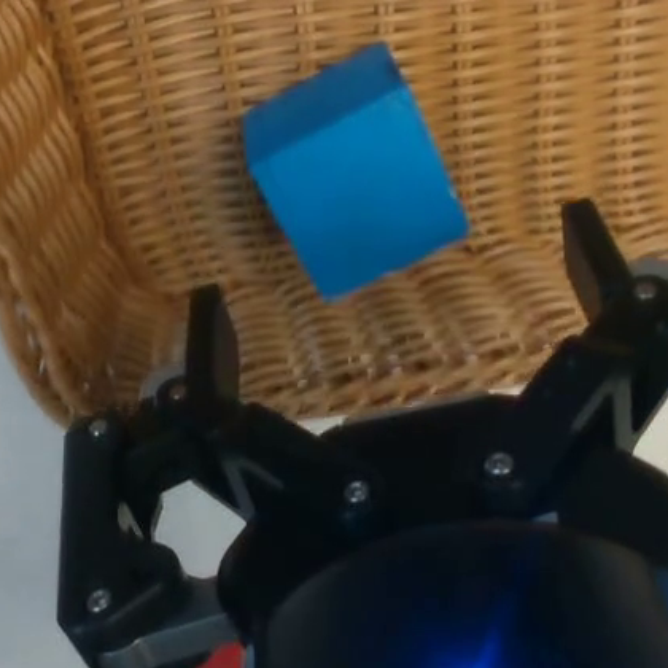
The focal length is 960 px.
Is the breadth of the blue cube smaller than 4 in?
Yes

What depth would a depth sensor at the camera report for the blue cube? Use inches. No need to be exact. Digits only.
11

